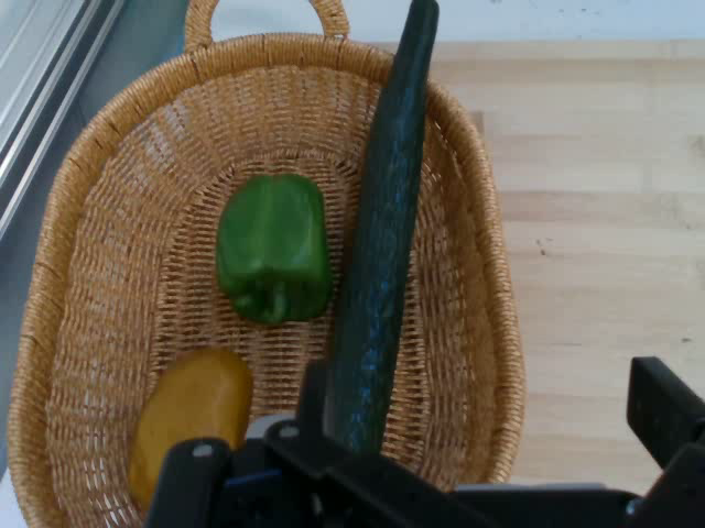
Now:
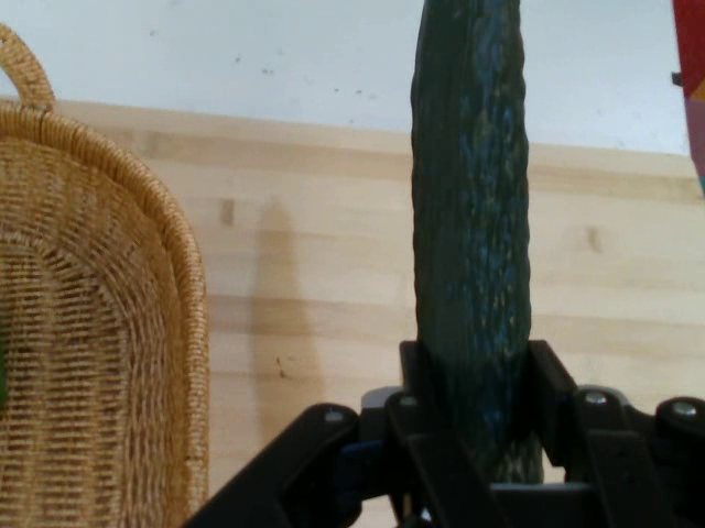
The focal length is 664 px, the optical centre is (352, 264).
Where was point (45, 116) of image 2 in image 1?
[343, 43]
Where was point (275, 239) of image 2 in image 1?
[522, 142]
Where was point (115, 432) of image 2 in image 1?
[413, 296]
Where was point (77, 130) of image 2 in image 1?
[370, 51]
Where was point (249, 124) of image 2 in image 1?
[486, 47]
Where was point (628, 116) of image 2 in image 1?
out of view
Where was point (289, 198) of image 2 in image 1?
[530, 107]
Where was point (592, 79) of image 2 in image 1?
out of view
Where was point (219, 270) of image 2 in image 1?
hidden
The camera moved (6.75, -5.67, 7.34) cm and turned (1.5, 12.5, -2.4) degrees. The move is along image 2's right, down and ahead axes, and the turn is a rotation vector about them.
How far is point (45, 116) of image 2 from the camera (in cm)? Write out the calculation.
In image 1: (343, 43)
Lens distortion: small
Without the rotation = (343, 43) rotated by (-1.5, -12.5, 2.4) degrees = (205, 54)
Disparity in x = 205 - 45 = 160 px
Pixels from centre = 205 - 352 = -147 px
Depth = (focal length · move right - pixels from centre · move ahead) / disparity = (664 · 6.75 - (-147) · 7.34) / 160 = (4482 - (-1078.98)) / 160 = 5560.98 / 160 = 34.8 cm
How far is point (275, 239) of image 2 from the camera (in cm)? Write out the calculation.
In image 1: (522, 142)
Lens distortion: small
Without the rotation = (522, 142) rotated by (-1.5, -12.5, 2.4) degrees = (378, 167)
Disparity in x = 378 - 275 = 103 px
Pixels from centre = 378 - 352 = 26 px
Depth = (focal length · move right - pixels from centre · move ahead) / disparity = (664 · 6.75 - 26 · 7.34) / 103 = (4482 - 190.84) / 103 = 4291.16 / 103 = 41.7 cm
